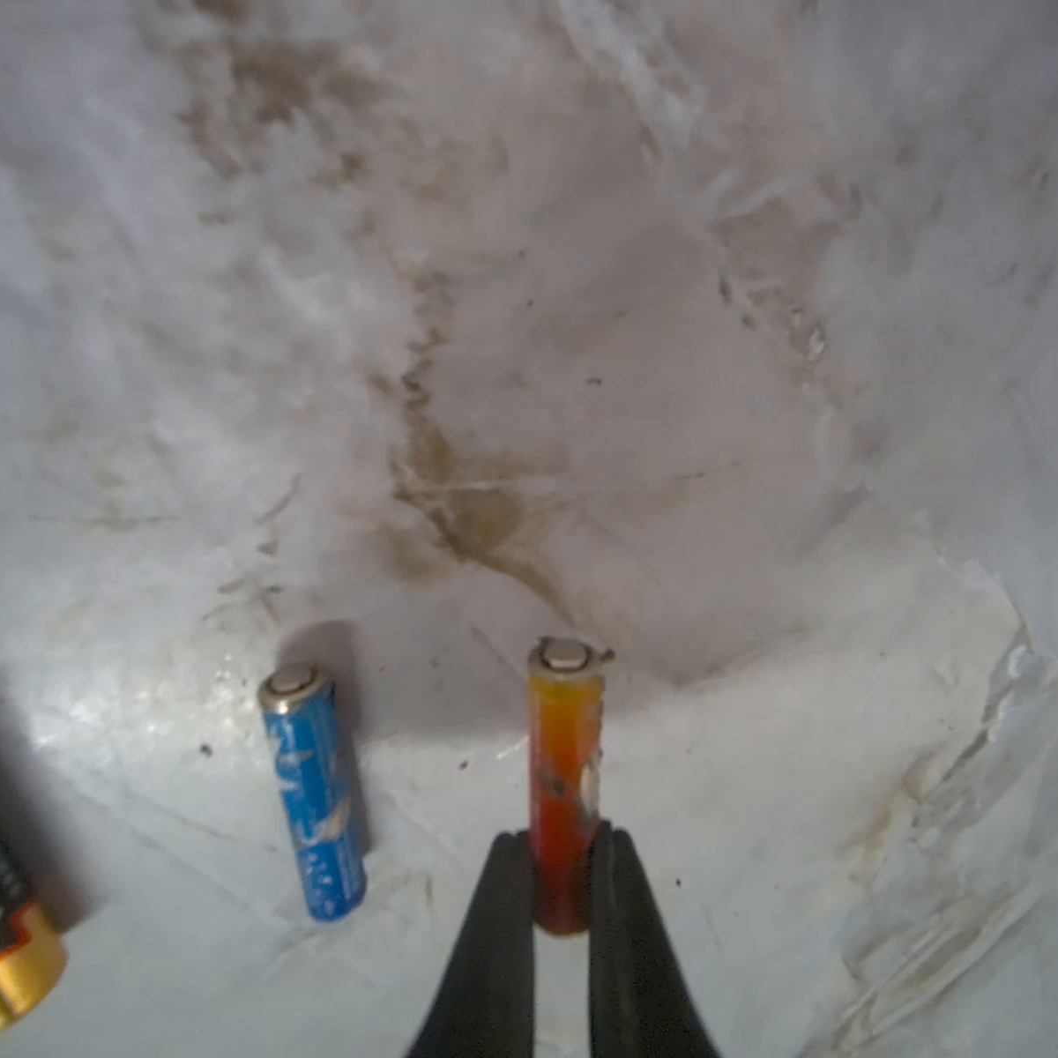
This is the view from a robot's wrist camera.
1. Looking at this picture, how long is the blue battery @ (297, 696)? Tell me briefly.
Probably 1.7 inches.
